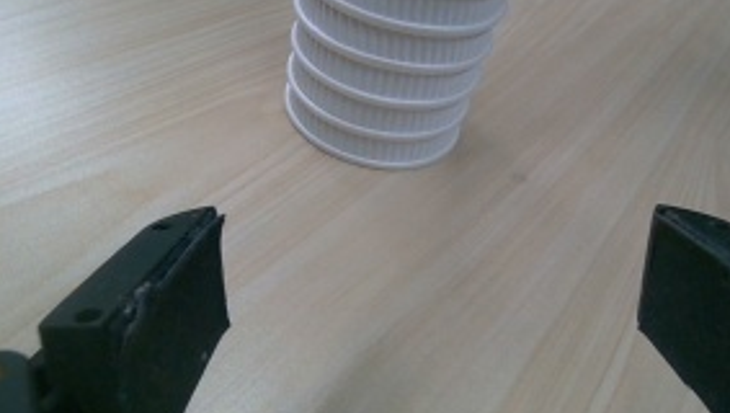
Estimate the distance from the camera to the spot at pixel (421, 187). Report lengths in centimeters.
Roughly 22.3cm.
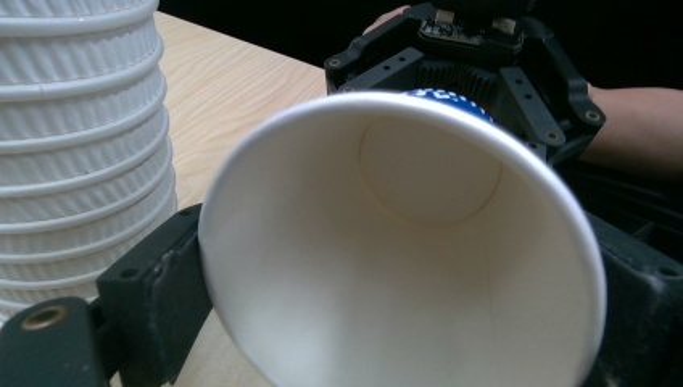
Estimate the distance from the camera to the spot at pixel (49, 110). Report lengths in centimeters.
Roughly 9.0cm.
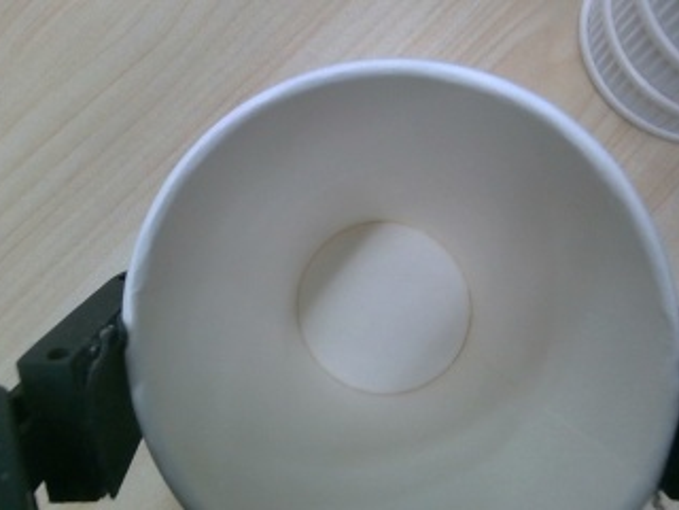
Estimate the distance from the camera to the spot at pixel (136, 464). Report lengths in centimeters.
Roughly 15.4cm.
